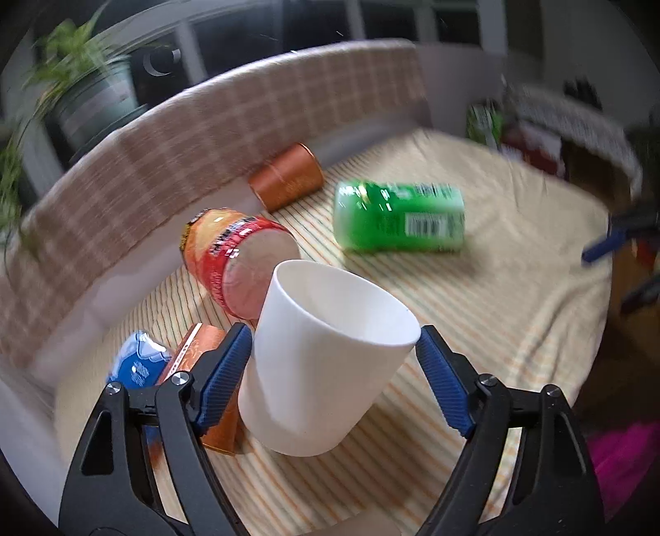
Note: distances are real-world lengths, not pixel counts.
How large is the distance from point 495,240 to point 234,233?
24.7 centimetres

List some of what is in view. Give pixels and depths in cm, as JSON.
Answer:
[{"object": "blue packet", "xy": [138, 365], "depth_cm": 13.8}, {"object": "white cup", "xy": [322, 363], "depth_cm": 8.4}, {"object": "orange box", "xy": [201, 341], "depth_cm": 15.0}, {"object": "orange cup", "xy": [287, 177], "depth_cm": 29.6}, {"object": "red-orange snack cup", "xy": [231, 256], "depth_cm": 16.4}, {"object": "green bottle", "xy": [400, 217], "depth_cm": 20.5}]

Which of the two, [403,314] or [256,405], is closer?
[256,405]

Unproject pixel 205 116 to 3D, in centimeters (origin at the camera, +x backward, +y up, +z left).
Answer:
(-22.6, 16.3, 14.2)

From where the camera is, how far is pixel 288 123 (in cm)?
29.9

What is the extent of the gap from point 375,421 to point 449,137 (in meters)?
0.466

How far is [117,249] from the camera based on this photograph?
0.225m

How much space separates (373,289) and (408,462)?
0.387ft

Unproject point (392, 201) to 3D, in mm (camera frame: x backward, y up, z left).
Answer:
(-206, 51, -51)

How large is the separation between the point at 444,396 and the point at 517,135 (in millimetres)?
797

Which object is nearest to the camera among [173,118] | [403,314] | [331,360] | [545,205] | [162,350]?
[331,360]

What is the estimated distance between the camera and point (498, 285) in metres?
0.192

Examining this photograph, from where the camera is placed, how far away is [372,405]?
0.153 m

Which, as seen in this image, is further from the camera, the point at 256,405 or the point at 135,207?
the point at 135,207

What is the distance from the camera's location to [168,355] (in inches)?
6.16

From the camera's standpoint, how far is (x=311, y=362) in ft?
0.277

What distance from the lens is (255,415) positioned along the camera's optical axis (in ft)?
0.333

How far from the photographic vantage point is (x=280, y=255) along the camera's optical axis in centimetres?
20.0
